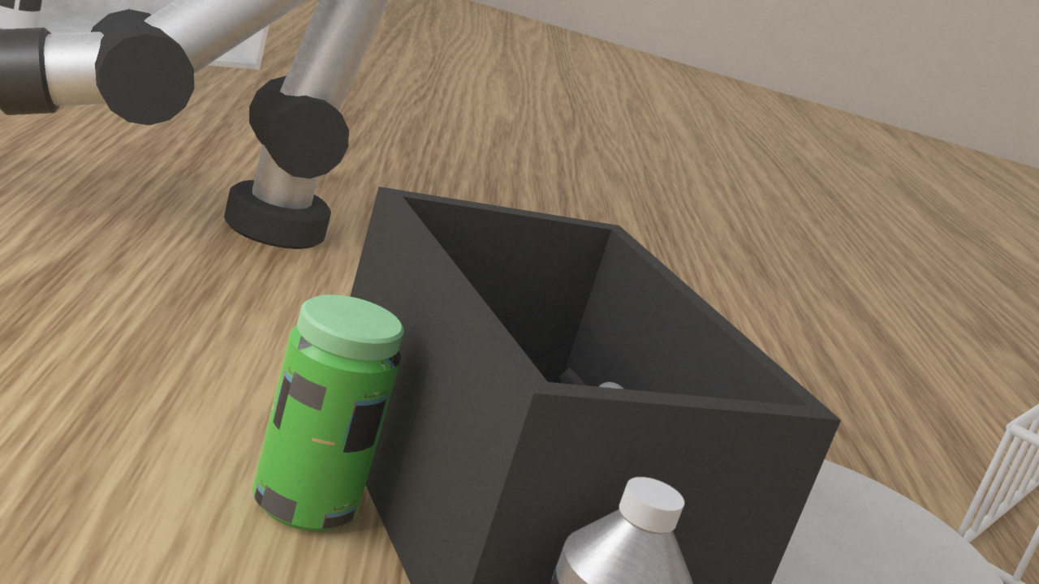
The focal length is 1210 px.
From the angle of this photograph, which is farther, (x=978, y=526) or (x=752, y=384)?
(x=978, y=526)

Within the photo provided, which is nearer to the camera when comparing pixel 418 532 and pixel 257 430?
pixel 418 532

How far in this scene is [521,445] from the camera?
2.044 ft

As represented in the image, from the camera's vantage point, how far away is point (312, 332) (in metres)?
0.704

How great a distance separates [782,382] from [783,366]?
22.04 inches

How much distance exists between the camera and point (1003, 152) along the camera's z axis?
3.406 meters

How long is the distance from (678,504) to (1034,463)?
63.6 cm

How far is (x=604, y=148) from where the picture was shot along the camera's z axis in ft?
6.606

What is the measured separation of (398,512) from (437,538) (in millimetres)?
66

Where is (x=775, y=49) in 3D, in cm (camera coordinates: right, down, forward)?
(69.7, -66.2, 330.3)

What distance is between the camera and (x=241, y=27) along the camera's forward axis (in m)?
1.044

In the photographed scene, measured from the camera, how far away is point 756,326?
1.372 metres

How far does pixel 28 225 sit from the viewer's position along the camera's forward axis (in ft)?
3.448

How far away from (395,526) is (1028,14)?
3038mm

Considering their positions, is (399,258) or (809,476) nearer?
(809,476)

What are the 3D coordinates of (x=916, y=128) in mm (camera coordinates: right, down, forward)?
(1105, -456, 3381)

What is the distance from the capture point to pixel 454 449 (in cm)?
69.1
